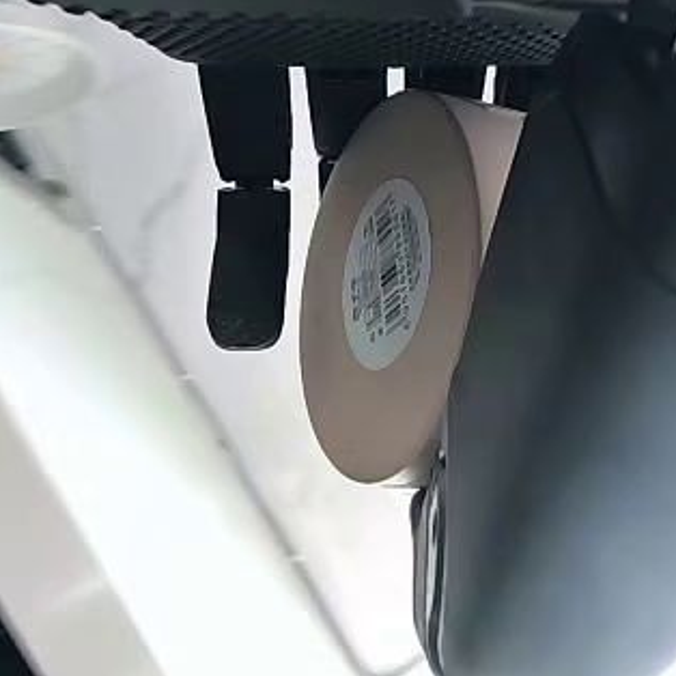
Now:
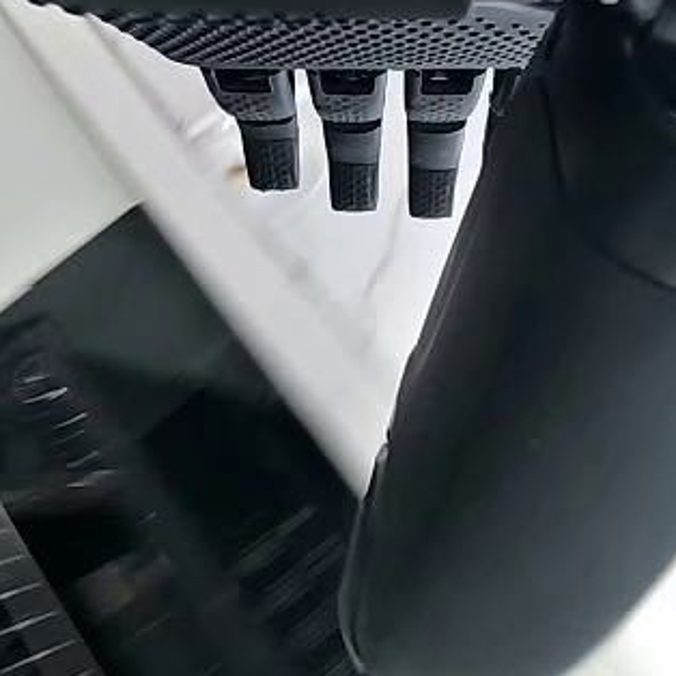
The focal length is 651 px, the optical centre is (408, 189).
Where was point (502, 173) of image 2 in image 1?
on the gripper
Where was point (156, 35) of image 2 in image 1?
on the gripper
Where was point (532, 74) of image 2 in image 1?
on the gripper
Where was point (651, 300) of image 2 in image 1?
on the gripper
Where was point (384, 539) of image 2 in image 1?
on the gripper
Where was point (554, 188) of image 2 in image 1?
on the gripper
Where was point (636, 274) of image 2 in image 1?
on the gripper
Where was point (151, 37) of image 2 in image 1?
on the gripper
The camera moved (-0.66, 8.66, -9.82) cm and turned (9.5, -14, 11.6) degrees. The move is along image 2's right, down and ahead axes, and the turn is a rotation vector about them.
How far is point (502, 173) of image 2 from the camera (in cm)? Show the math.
Same point in image 1: it moves with the camera, so can't triangulate
Estimated depth ≈ 6.7 cm
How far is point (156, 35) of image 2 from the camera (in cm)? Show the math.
Same point in image 1: it moves with the camera, so can't triangulate
Estimated depth ≈ 8.2 cm
